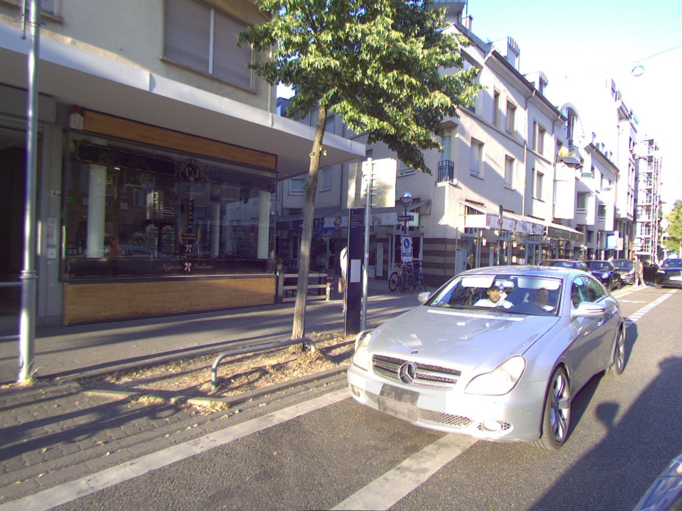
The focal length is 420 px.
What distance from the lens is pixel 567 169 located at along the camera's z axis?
28016mm

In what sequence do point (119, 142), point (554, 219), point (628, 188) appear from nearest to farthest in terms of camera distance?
point (119, 142) → point (554, 219) → point (628, 188)

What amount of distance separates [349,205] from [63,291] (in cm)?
510

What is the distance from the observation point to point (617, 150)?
4414 cm

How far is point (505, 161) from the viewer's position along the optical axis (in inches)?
841

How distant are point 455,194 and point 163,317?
12.9m

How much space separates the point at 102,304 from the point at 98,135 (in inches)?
114

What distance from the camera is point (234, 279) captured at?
971cm

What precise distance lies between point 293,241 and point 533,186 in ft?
52.1

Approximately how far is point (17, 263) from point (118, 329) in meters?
3.71

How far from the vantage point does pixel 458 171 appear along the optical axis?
17.7 m

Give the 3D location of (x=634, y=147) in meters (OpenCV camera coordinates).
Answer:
(31.66, -11.19, 45.01)

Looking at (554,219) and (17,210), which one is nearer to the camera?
(17,210)

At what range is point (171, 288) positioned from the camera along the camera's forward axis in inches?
339

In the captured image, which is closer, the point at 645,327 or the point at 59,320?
the point at 59,320

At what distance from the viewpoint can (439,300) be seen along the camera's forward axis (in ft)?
16.4

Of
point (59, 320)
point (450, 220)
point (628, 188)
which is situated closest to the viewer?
point (59, 320)

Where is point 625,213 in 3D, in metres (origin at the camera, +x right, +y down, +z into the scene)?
(30.19, -4.26, 44.55)

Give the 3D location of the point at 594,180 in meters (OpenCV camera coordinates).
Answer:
(19.86, -5.65, 32.81)

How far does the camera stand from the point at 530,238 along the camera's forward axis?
2514cm

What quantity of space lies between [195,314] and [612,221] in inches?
1630

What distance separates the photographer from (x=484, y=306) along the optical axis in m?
4.88

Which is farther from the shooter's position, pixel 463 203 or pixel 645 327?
pixel 463 203
